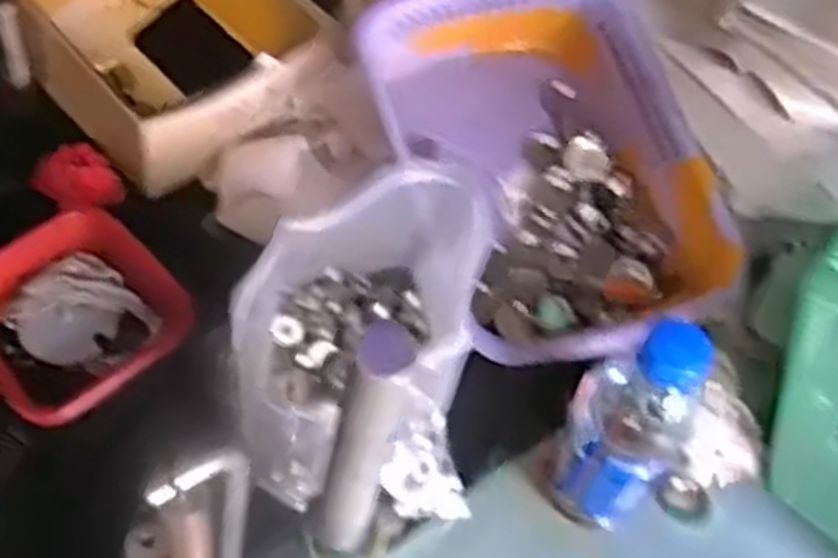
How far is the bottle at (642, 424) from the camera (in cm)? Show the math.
Opposite edges: (664, 318), (595, 526)
Physical size ≈ 14.9 cm
Apparent size = sqrt((664 - 595)^2 + (526 - 318)^2) = 219 px
Focal length ≈ 1070 px
Distance from the camera = focal length * physical size / apparent size = 1070 * 14.9 / 219 = 72.8 cm
